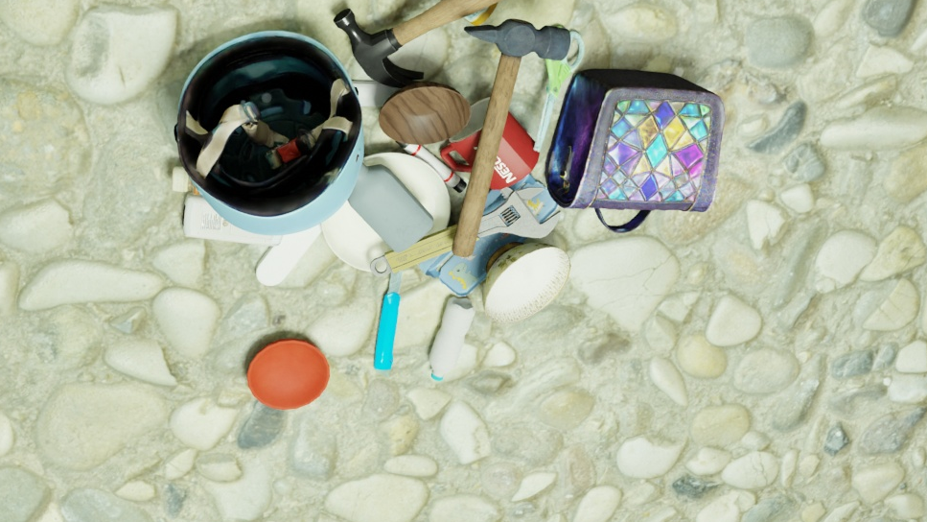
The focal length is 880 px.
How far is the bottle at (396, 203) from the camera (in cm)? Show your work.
Edges: (362, 166), (427, 235)
True size parallel to the image plane ≈ 12.6 cm
Apparent size = √((427 − 362)² + (235 − 166)²) = 95 px
Depth = focal length × true size ÷ apparent size = 880 × 12.6 ÷ 95 = 116.7 cm
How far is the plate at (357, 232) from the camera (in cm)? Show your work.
Edges: (324, 238), (438, 173)
True size parallel to the image plane ≈ 18.5 cm
Apparent size = √((438 − 324)² + (238 − 173)²) = 131 px
Depth = focal length × true size ÷ apparent size = 880 × 18.5 ÷ 131 = 124.3 cm
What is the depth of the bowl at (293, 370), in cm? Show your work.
Edges: (246, 374), (330, 374)
True size parallel to the image plane ≈ 12.4 cm
Apparent size = 330 − 246 = 84 px
Depth = focal length × true size ÷ apparent size = 880 × 12.4 ÷ 84 = 129.9 cm
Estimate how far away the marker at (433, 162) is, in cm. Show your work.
Edges: (403, 143), (463, 192)
True size parallel to the image plane ≈ 10.7 cm
Apparent size = √((463 − 403)² + (192 − 143)²) = 77 px
Depth = focal length × true size ÷ apparent size = 880 × 10.7 ÷ 77 = 122.3 cm
